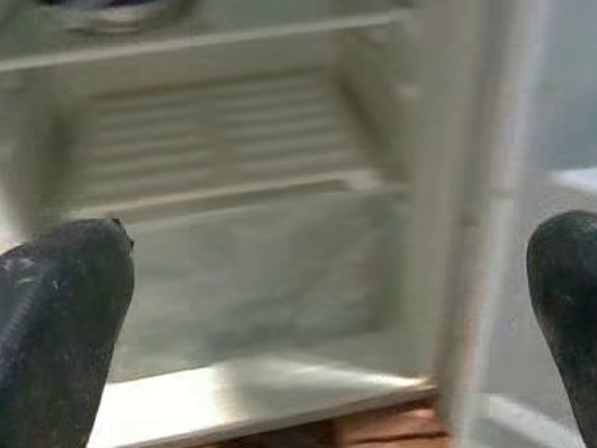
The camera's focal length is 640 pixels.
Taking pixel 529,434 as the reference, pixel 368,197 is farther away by 13.4 cm.
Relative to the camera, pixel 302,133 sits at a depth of 72.2 cm.
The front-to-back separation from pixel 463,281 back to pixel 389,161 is 9.1 cm.
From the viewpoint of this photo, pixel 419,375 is 73.6 cm away.
